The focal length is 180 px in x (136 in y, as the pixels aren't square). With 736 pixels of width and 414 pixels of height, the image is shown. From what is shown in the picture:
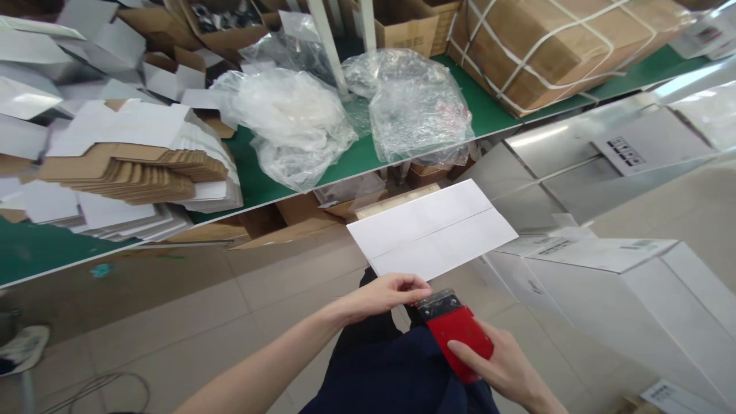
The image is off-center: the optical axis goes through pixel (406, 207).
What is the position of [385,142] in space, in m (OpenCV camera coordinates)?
(-0.073, -0.296, 0.623)

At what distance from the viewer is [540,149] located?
2.474 ft

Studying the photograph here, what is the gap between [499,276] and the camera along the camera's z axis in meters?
1.030

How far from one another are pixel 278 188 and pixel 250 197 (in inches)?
3.49

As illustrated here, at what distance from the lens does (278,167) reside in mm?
504

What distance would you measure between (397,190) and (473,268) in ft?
3.067

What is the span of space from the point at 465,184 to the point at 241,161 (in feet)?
2.471

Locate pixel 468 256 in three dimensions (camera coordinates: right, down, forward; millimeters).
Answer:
(177, 190, 519)

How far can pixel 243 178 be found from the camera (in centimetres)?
59.8

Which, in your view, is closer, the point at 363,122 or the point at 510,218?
the point at 363,122

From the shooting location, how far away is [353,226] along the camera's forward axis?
50.3 centimetres

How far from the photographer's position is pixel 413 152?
64.6 centimetres

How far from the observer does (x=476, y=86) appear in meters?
0.796

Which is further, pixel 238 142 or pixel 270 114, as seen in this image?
pixel 238 142

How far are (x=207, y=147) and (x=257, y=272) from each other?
121.2 cm

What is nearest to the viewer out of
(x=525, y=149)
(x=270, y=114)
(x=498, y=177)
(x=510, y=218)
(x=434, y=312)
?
(x=434, y=312)

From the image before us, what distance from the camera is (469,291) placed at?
4.182 ft

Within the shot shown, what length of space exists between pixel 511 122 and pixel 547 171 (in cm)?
32.1

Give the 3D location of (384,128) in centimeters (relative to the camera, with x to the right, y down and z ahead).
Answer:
(-7.9, -37.2, 64.2)

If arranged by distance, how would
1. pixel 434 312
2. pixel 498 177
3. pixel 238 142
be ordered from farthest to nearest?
1. pixel 498 177
2. pixel 238 142
3. pixel 434 312

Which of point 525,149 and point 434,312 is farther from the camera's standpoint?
point 525,149

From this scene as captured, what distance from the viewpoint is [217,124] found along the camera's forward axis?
0.575m

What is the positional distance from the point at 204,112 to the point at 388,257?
32.14 inches
